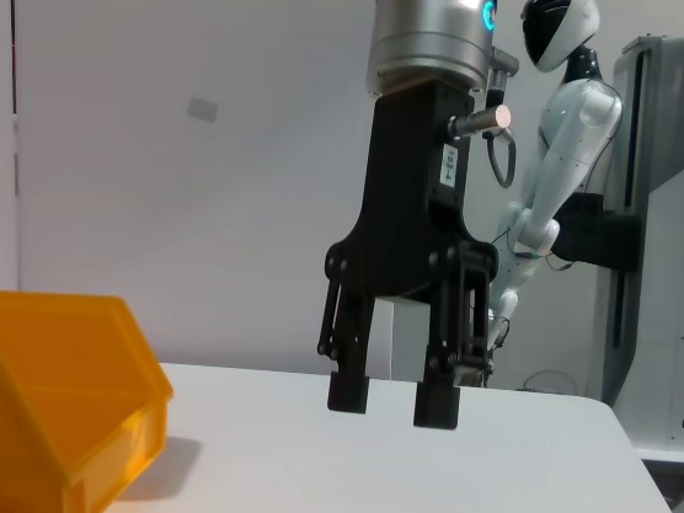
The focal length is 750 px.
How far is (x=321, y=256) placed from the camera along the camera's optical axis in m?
0.770

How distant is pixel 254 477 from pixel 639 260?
1.588m

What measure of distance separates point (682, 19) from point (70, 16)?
93.51 inches

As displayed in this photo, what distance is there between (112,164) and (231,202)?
0.427ft

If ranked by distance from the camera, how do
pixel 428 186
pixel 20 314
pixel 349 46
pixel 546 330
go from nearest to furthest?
pixel 428 186 < pixel 20 314 < pixel 349 46 < pixel 546 330

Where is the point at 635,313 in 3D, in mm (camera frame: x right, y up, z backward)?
(735, -142, -1893)

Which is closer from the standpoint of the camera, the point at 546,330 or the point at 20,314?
the point at 20,314

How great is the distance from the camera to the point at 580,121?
1.747 m

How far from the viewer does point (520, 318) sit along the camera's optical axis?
2.415 m

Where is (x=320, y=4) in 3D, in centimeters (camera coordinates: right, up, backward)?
(-2.1, 24.9, -74.6)

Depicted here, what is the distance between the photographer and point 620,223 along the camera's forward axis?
1857 mm

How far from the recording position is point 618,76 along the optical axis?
198.7 cm

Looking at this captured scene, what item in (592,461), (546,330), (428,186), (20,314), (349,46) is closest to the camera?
(428,186)

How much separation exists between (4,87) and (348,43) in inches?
13.84

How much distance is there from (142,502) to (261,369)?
0.331 meters

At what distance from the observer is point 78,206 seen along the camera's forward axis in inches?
31.04

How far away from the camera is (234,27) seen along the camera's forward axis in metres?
0.756

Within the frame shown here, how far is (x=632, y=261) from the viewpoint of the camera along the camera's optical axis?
187.2 cm

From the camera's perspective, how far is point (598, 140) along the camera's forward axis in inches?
68.93

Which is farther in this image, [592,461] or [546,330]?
[546,330]

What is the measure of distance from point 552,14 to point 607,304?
2.479 ft

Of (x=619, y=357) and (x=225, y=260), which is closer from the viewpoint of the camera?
(x=225, y=260)

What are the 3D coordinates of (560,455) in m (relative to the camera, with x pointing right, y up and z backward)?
(0.161, -0.147, -0.554)
